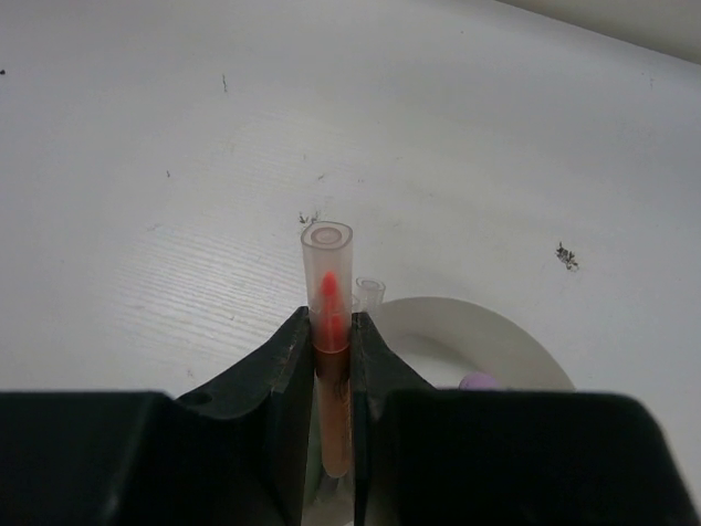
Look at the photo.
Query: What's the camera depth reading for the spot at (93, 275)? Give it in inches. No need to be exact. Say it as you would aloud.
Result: eleven inches
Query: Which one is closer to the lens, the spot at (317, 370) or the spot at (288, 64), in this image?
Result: the spot at (317, 370)
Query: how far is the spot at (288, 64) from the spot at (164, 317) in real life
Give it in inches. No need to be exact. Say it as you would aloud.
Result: nine inches
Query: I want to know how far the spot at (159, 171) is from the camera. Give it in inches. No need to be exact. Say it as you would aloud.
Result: twelve inches
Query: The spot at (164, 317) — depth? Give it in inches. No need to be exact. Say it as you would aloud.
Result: ten inches
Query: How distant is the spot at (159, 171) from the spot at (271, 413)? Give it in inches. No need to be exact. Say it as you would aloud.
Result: eleven inches
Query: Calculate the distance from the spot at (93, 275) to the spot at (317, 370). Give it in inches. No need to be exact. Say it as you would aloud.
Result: eight inches
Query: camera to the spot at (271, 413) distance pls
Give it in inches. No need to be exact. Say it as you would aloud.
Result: three inches
